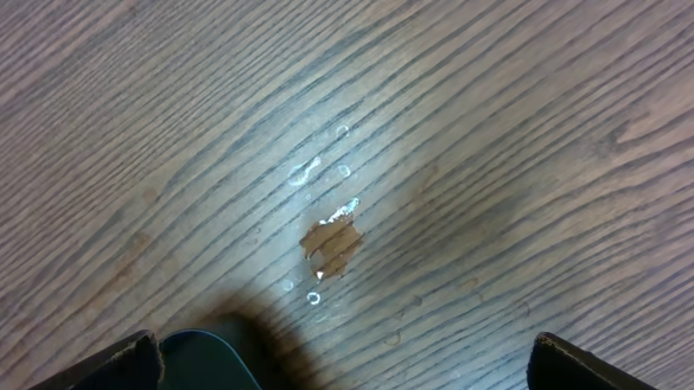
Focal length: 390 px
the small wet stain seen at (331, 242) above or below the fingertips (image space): above
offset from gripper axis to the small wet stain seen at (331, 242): left: 7 mm and down: 33 mm
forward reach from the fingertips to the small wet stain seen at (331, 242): 115 mm
